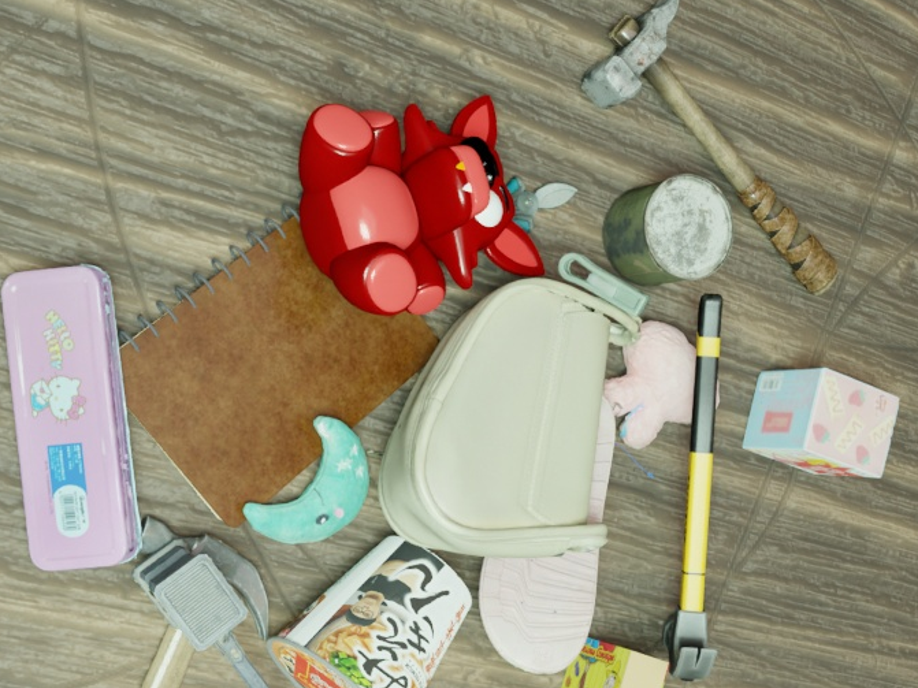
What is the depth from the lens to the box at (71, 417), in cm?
88.5
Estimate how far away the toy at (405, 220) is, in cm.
95.4
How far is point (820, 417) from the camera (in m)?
1.112
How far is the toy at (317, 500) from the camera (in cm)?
96.6
